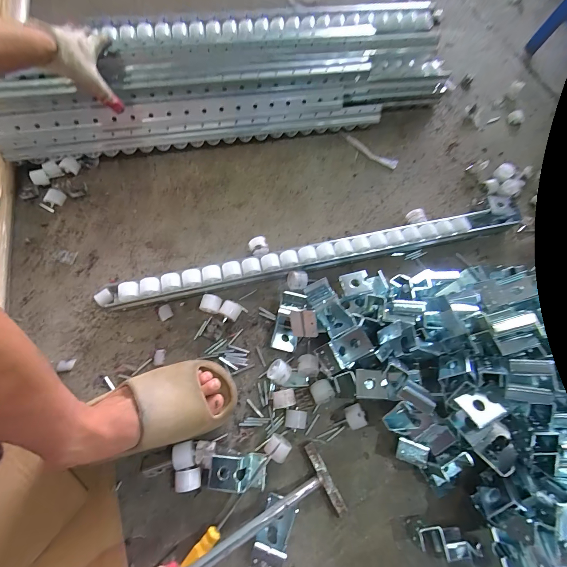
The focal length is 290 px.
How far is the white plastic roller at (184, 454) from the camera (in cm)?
43.7
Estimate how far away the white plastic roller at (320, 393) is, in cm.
48.6
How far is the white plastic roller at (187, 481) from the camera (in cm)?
42.9
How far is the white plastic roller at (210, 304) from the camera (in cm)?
52.4
